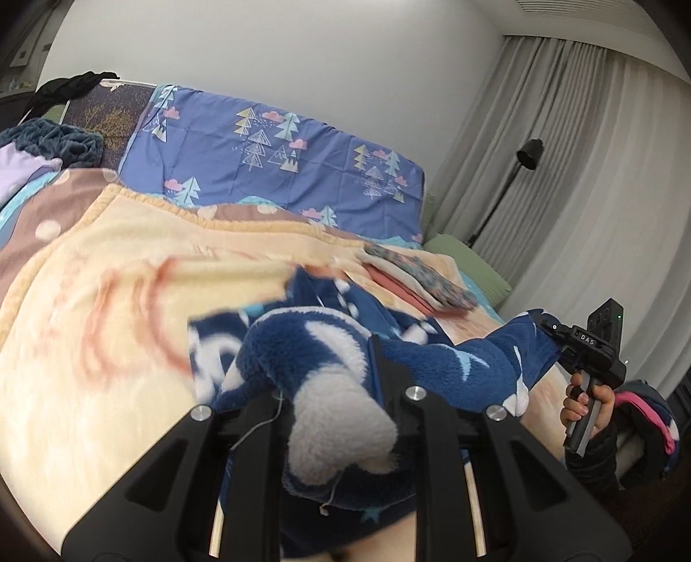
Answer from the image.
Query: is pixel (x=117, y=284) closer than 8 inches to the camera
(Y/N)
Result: N
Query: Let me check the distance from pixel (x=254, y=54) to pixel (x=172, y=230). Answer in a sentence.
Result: From pixel (x=254, y=54) to pixel (x=172, y=230) it is 37.0 inches.
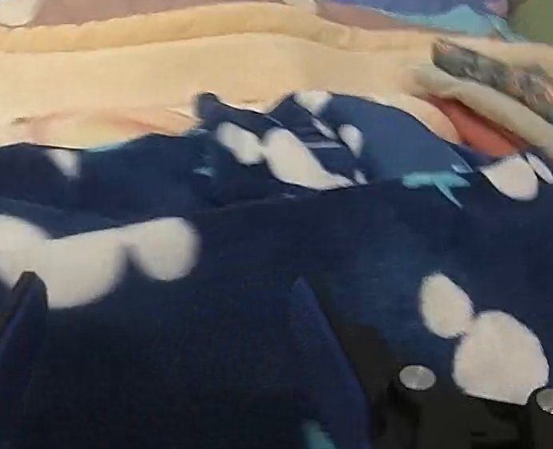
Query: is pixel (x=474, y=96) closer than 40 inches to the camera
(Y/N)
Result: Y
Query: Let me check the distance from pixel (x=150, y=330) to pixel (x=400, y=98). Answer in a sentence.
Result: From pixel (x=150, y=330) to pixel (x=400, y=98) it is 15.6 inches.
